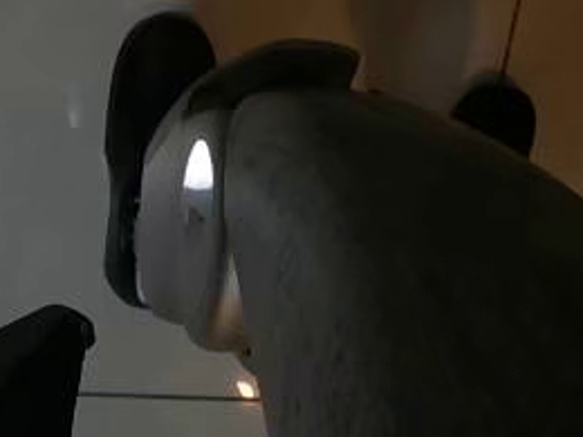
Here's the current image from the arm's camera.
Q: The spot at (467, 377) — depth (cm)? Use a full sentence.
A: From the viewpoint of this photo, the spot at (467, 377) is 12.6 cm away.
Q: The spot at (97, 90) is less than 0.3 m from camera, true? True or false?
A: False
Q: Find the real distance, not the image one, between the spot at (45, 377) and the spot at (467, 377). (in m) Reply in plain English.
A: Straight-line distance, the spot at (45, 377) to the spot at (467, 377): 0.058 m.
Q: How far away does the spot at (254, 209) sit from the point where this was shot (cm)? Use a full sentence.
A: The camera is separated from the spot at (254, 209) by 19.8 cm.
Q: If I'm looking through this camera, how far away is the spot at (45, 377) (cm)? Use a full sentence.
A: The depth of the spot at (45, 377) is 9.7 cm.
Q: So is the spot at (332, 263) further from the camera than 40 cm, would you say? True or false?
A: False
